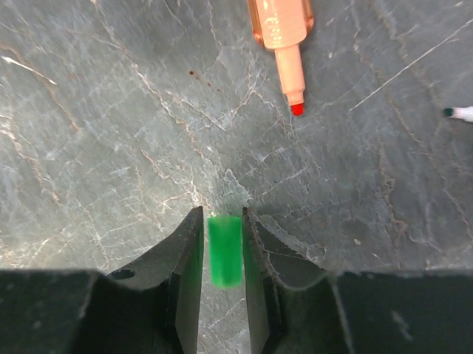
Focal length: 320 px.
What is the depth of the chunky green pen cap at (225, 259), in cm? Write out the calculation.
Physical size: about 3.7 cm
Endpoints: (223, 216), (227, 287)
Size in the image = sqrt((227 - 223)^2 + (287 - 216)^2) = 71 px
Depth = focal length * physical size / size in the image = 320 * 3.7 / 71 = 16.7 cm
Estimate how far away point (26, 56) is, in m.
0.17
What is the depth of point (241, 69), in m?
0.16
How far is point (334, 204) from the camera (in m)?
0.16
